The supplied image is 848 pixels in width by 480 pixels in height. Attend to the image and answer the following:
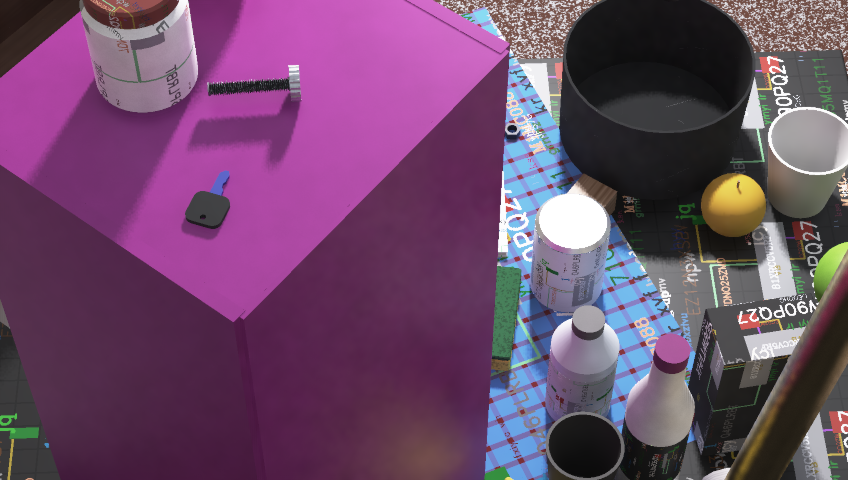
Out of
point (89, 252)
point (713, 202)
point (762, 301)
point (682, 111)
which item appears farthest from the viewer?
point (682, 111)

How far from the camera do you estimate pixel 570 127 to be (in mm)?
1921

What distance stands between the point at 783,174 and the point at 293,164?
2.661 feet

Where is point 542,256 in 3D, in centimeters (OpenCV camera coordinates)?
(11.6, 1.6, 178.4)

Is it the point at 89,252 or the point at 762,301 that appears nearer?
the point at 89,252

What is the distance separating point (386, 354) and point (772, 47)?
211.1 cm

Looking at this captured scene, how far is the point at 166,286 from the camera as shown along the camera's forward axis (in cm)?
114.0

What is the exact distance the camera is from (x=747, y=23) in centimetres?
333.7

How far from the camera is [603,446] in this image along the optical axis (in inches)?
66.14

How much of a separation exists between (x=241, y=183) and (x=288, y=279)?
7.9cm

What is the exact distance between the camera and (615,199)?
74.92 inches

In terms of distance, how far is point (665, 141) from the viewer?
184.4 cm

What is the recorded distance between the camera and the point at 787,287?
6.110 ft

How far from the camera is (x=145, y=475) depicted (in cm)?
143.1

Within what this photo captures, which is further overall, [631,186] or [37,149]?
[631,186]

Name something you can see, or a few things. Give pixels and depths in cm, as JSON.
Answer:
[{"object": "key", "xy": [209, 205], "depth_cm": 115.9}, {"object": "pot", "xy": [654, 89], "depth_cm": 201.3}]

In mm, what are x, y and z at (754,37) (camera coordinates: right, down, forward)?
(603, -369, 3317)

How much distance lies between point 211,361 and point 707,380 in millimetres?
644
